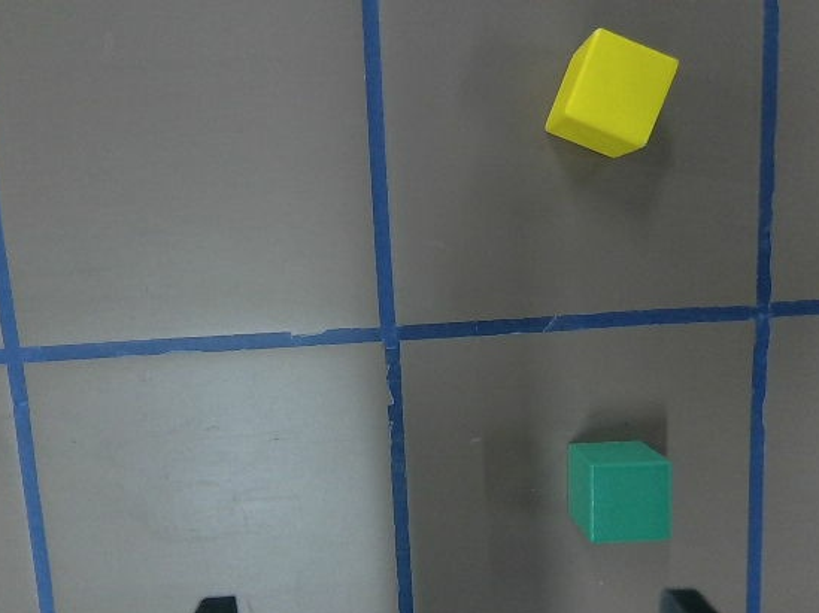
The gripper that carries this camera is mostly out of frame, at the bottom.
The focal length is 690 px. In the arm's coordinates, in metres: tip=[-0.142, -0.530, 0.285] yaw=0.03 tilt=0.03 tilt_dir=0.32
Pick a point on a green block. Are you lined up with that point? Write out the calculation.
Green block: at (619, 481)
Spot straight below the gripper: (398, 402)
Offset right in the image: about 0.128 m
Offset up in the image: about -0.043 m
Image right, in the arm's axes = (cos(yaw), sin(yaw)) = (cos(0.03), sin(0.03)) = (1.000, 0.030)
Image up, in the arm's axes = (-sin(yaw), cos(yaw)) = (-0.030, 1.000)
Move = offset right * image right + offset up * image up = 0.128 * (1.000, 0.030) + (-0.043) * (-0.030, 1.000) = (0.129, -0.039) m
Goal = tip + move = (-0.142, -0.530) + (0.129, -0.039) = (-0.013, -0.569) m
Distance to move = sqrt(0.129^2 + (-0.039)^2) = 0.135 m
Lined up (within 0.02 m)? 0.135 >= 0.02, so no
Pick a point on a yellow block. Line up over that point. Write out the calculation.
Yellow block: at (616, 81)
Spot straight below the gripper: (398, 402)
Offset right in the image: about 0.121 m
Offset up in the image: about 0.184 m
Image right, in the arm's axes = (cos(yaw), sin(yaw)) = (cos(0.03), sin(0.03)) = (1.000, 0.030)
Image up, in the arm's axes = (-sin(yaw), cos(yaw)) = (-0.030, 1.000)
Move = offset right * image right + offset up * image up = 0.121 * (1.000, 0.030) + 0.184 * (-0.030, 1.000) = (0.115, 0.188) m
Goal = tip + move = (-0.142, -0.530) + (0.115, 0.188) = (-0.027, -0.342) m
Distance to move = sqrt(0.115^2 + 0.188^2) = 0.220 m
Lined up to begin with (within 0.02 m)? 0.220 >= 0.02, so no
